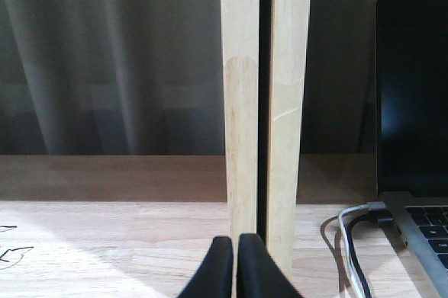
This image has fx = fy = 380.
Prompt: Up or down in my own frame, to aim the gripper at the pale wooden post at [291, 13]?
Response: Move up.

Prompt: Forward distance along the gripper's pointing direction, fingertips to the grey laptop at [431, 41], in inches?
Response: Roughly 12.6 in ahead of the tips.

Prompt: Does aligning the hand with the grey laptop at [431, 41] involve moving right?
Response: yes

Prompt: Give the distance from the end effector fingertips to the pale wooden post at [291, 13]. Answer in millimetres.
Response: Close to 123 mm.

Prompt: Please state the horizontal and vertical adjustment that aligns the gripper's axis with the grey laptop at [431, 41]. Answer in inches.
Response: You'd move 8.4 in to the right and 1.9 in up.

